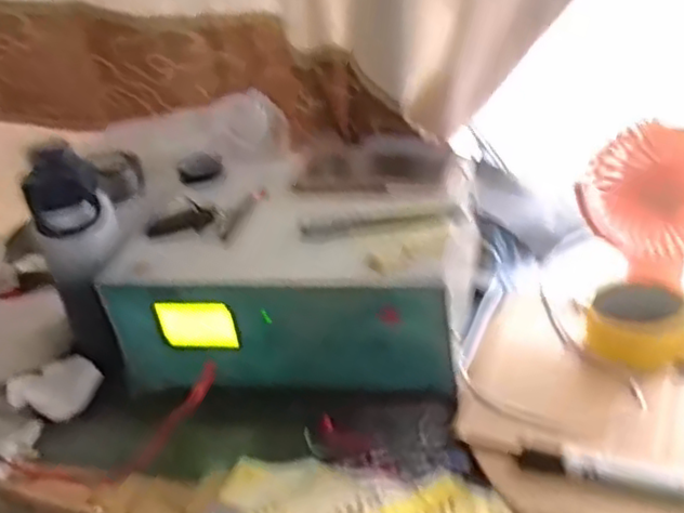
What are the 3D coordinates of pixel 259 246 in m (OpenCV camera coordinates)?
(-0.079, -0.010, 0.700)

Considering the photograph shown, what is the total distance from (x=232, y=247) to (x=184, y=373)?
0.420 ft

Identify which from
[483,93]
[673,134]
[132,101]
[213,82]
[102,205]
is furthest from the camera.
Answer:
[132,101]

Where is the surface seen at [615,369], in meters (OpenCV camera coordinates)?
(0.233, 0.096, 0.607)

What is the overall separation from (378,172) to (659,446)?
609 mm

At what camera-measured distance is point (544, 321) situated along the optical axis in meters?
0.670

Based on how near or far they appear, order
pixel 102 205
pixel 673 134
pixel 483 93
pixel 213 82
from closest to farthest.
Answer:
pixel 673 134, pixel 102 205, pixel 483 93, pixel 213 82

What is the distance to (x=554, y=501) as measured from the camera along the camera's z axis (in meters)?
0.500

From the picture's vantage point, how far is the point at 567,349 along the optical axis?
0.635 m

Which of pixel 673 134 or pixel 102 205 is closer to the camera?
pixel 673 134

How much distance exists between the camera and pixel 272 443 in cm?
67.9

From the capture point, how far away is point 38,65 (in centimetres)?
127.0

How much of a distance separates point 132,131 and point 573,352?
0.565 meters

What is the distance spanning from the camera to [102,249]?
70.7 cm

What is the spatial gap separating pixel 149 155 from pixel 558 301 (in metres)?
0.506

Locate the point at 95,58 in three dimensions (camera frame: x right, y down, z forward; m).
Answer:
(-0.405, -0.326, 1.225)

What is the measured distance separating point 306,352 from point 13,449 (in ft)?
0.901

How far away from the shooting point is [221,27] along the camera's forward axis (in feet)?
3.538

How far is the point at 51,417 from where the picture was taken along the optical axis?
695mm

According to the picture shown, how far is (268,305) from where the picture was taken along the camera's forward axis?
2.073 ft

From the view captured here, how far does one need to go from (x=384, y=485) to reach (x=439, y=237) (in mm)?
205

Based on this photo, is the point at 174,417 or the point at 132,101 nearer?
the point at 174,417
